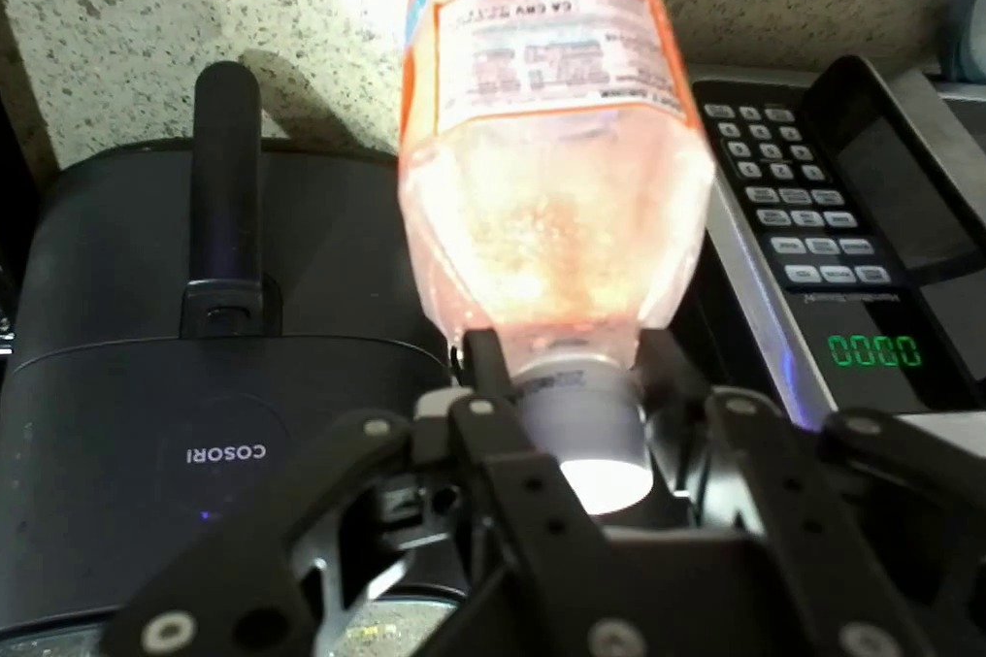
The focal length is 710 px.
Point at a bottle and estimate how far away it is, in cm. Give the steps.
Position in the image: (554, 158)
Opposite edges: (407, 236), (702, 236)
Apparent span = 702 - 407 = 295 px
True span ≈ 7.2 cm
Distance = focal length * true span / apparent span = 710 * 7.2 / 295 = 17.3 cm
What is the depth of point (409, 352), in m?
0.403
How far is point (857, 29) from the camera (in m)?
0.463
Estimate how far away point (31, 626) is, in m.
0.296
